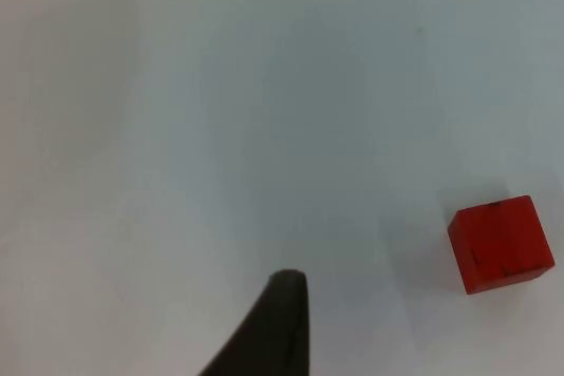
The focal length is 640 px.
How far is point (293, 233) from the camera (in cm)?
47.0
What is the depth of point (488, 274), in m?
0.407
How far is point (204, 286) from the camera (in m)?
0.457
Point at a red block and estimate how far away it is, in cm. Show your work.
Pixel: (501, 248)
Endpoints: (455, 256), (542, 230)
Span in pixels = sqrt((542 - 455)^2 + (256 - 230)^2) = 91 px
Actual span ≈ 6.2 cm
Distance = focal length * actual span / span in pixels = 640 * 6.2 / 91 = 43.6 cm
